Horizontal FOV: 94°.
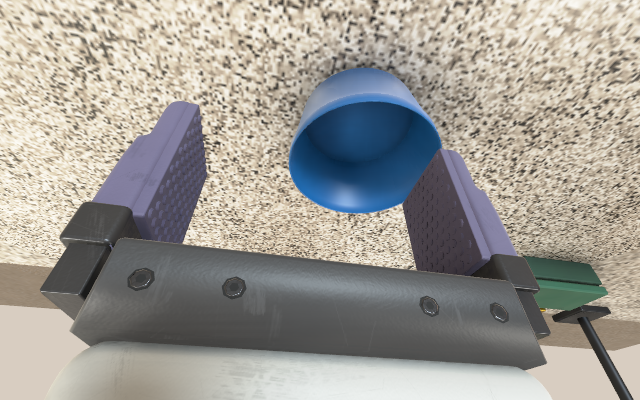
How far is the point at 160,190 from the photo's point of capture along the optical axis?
0.083 metres

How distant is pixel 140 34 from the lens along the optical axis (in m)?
0.183

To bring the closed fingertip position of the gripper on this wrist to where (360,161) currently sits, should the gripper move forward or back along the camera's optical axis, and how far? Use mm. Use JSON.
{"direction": "forward", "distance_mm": 128}

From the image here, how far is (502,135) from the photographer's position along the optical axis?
23.8cm

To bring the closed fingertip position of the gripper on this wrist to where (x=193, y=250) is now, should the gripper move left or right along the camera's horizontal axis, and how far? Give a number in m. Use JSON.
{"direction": "left", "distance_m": 0.026}

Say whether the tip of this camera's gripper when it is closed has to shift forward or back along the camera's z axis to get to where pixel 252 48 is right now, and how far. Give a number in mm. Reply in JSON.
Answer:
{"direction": "forward", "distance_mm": 58}

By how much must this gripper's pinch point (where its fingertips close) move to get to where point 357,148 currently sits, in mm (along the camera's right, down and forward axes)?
(32, -26, 117)

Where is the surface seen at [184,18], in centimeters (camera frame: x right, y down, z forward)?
(-8.0, -10.7, 17.6)

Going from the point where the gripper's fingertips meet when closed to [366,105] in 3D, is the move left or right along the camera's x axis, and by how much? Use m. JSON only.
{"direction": "right", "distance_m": 0.035}

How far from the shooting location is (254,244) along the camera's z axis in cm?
36.6

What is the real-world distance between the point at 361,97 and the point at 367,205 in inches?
3.82

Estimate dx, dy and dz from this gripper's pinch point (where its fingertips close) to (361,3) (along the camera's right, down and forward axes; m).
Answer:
(0.025, -0.095, 0.039)

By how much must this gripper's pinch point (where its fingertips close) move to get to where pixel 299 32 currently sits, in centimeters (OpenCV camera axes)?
(-1.1, -8.5, 5.1)

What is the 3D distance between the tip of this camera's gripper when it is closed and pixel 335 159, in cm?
12.8

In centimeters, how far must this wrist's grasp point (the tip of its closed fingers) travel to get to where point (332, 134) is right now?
11.2

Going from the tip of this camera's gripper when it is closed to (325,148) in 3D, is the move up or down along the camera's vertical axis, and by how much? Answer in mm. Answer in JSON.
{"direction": "up", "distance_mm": 26}

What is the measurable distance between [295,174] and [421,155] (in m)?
0.092

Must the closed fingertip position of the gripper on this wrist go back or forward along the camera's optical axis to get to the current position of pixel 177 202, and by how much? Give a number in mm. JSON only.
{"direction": "back", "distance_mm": 30}

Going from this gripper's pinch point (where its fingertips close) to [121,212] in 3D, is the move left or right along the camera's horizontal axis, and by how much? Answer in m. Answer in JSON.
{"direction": "left", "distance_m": 0.047}

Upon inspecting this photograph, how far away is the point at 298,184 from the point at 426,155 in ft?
0.301
